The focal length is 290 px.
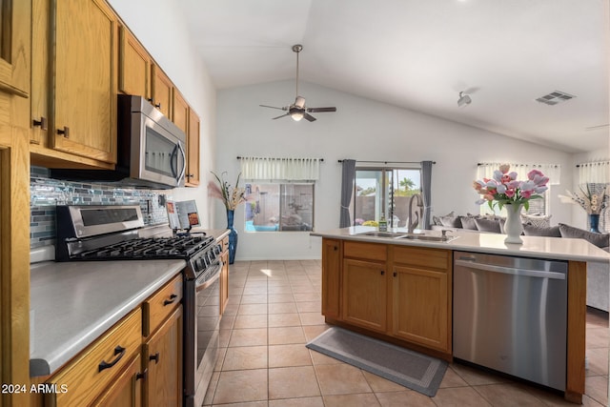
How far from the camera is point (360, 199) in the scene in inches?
237

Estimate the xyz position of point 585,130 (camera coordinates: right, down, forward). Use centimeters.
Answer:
(497, -130, 507)

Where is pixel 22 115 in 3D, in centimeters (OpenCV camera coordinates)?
(-52, -16, 53)

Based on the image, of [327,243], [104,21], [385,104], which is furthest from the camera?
[385,104]

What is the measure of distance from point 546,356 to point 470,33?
10.5 ft

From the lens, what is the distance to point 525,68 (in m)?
3.59

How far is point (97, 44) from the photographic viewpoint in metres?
1.35

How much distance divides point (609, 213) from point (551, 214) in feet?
3.02

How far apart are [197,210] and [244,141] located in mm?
2166

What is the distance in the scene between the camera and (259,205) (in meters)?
5.79

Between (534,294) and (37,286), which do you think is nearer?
(37,286)

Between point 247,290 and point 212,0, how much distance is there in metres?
3.45

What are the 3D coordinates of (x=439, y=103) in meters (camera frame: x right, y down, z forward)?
(2.46, -1.83, 5.23)

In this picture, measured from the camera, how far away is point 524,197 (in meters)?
2.08

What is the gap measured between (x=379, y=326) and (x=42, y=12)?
2.66 metres

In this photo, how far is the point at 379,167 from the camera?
598 cm

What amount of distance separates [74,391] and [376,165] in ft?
19.0

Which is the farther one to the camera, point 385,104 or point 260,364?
point 385,104

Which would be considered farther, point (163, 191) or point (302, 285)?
point (302, 285)

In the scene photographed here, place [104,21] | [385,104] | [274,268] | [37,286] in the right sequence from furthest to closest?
[385,104] → [274,268] → [104,21] → [37,286]

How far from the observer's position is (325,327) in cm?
271

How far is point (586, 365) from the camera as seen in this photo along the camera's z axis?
82.7 inches

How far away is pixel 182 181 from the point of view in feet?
8.59
